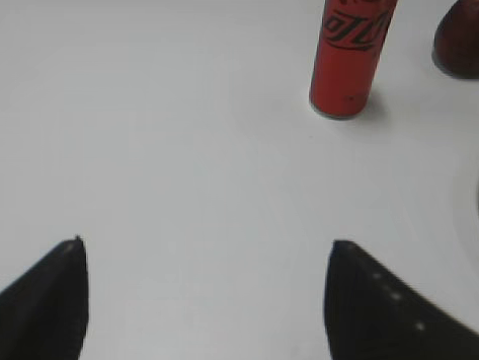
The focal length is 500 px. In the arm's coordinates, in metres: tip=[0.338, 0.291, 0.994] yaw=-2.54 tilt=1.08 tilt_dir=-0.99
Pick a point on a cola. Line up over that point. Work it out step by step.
Cola: at (354, 37)
Where the gripper would land: below the picture
Offset right in the picture ~ 0.125 m
Offset up in the picture ~ 0.271 m
Picture right, in the arm's axes = (cos(yaw), sin(yaw)) = (cos(-2.54), sin(-2.54)) = (-0.824, -0.566)
Picture up, in the arm's axes = (-sin(yaw), cos(yaw)) = (0.566, -0.824)
Move = offset right * picture right + offset up * picture up = 0.125 * (-0.824, -0.566) + 0.271 * (0.566, -0.824) = (0.050, -0.294) m
Target = tip + move = (0.338, 0.291) + (0.050, -0.294) = (0.388, -0.003) m
Length of the move = sqrt(0.050**2 + (-0.294)**2) = 0.298 m
Lined up before moving (within 0.02 m)? 0.298 >= 0.02, so no
